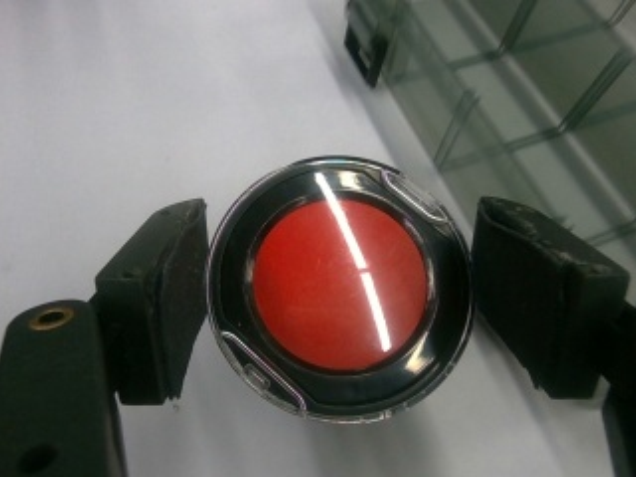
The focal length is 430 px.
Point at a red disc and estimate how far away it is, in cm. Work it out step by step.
Pixel: (340, 273)
Edges: (253, 285), (426, 285)
Apparent span = 426 − 253 = 173 px
Actual span ≈ 3.6 cm
Depth = focal length × actual span ÷ apparent span = 430 × 3.6 ÷ 173 = 8.9 cm
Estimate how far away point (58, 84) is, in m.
0.187
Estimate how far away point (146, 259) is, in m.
0.073
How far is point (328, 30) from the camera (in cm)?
20.6
